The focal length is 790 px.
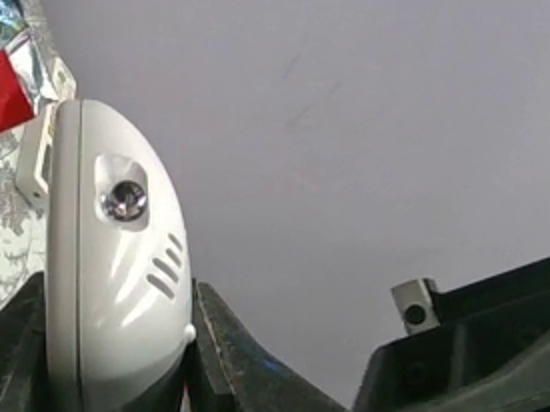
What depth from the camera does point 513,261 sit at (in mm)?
779

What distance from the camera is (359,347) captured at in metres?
0.818

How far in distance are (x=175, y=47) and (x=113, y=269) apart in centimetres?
67.4

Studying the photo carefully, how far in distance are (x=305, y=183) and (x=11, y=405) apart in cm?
69.7

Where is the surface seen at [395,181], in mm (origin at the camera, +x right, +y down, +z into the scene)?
(109, -24, 768)

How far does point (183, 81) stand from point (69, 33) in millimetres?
123

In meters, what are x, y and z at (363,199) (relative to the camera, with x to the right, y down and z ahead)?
(0.081, -0.007, 0.776)

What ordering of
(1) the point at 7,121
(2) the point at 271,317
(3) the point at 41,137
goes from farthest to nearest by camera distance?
1. (2) the point at 271,317
2. (3) the point at 41,137
3. (1) the point at 7,121

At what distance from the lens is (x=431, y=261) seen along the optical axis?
0.788 m

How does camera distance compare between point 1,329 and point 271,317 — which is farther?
point 271,317

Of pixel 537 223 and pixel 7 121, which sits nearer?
pixel 7 121

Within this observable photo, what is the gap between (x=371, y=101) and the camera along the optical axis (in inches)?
29.43

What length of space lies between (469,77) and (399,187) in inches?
4.59

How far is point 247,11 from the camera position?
0.732m

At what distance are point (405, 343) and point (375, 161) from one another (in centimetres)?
54.4

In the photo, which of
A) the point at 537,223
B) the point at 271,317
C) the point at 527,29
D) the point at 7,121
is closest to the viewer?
the point at 7,121

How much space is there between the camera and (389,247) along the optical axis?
2.586 ft

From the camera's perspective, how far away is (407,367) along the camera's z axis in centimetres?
22.5

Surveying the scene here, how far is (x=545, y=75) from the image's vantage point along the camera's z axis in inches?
28.63

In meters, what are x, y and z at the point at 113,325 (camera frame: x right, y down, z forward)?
(-0.020, 0.014, 0.094)

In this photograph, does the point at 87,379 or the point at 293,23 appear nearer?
the point at 87,379

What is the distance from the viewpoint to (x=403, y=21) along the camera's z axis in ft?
2.376
